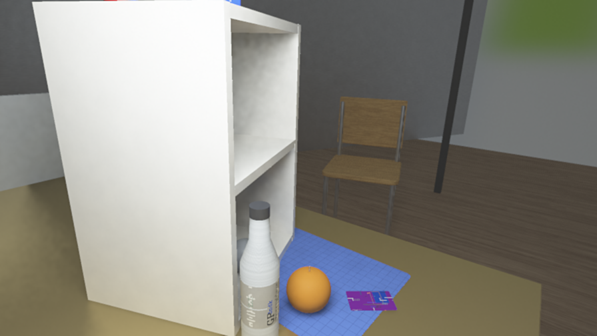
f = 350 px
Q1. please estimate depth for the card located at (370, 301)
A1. It's roughly 653 millimetres from the lens.

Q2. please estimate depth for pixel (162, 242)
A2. It's roughly 544 millimetres from the lens.

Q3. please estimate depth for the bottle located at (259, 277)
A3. It's roughly 499 millimetres from the lens.

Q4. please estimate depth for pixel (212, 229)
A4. It's roughly 509 millimetres from the lens.

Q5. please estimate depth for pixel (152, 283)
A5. It's roughly 576 millimetres from the lens.

